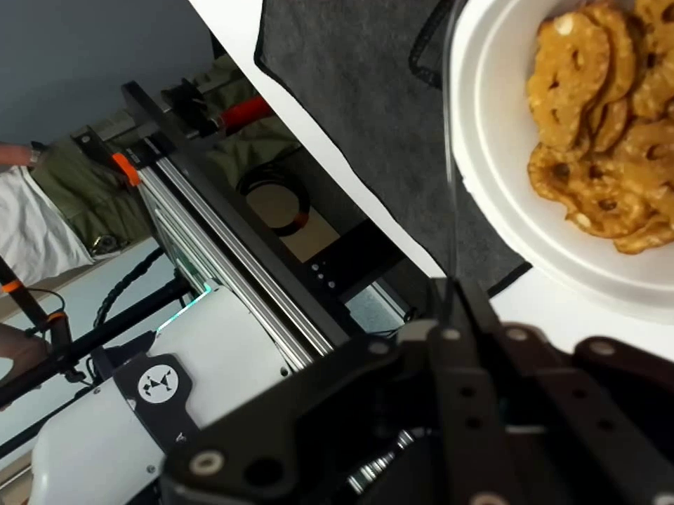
Operator: Find the real distance, not the image one, between the spot at x=486, y=80 and the person at x=37, y=221. Report lengths in centimeters. Reply in plain English.
Robot: The distance separating the spot at x=486, y=80 and the person at x=37, y=221 is roughly 190.4 centimetres.
Operator: Find the real distance, not the image one, between the spot at x=665, y=225 and the spot at x=437, y=325. Report lengths in centimeters. Reply in plain English.
Robot: The distance separating the spot at x=665, y=225 and the spot at x=437, y=325 is roughly 14.7 centimetres.
Operator: Find the real distance, not the image one, between the spot at x=536, y=90 and the spot at x=422, y=55. Report lengths in centimeters. Reply in plain English.
Robot: The distance separating the spot at x=536, y=90 and the spot at x=422, y=55 is roughly 10.7 centimetres.
Operator: Find the real distance, not the image one, between the spot at x=3, y=380 and the spot at x=413, y=107. Report lengths in centimeters. Reply in plain English.
Robot: The distance separating the spot at x=3, y=380 and the spot at x=413, y=107 is roughly 76.7 centimetres.
Operator: distance from camera to the person at x=37, y=221? Report lengths in centimeters. Reply in plain English.
Robot: From where the picture was taken, the person at x=37, y=221 is about 179.5 centimetres away.
Operator: Has the spot at x=665, y=225 got more than 30 centimetres of space between it and the camera? (Y/N)
Robot: N
Operator: Is the spot at x=3, y=380 nearer the camera than the spot at x=486, y=80, or is it the reverse? Reply in plain English.
Robot: Between the spot at x=3, y=380 and the spot at x=486, y=80, the lens is nearest to the spot at x=486, y=80.
Operator: distance camera the spot at x=422, y=55
Report lengths in centimeters. Reply in plain English.
Robot: In camera coordinates, the spot at x=422, y=55 has a depth of 31.7 centimetres.
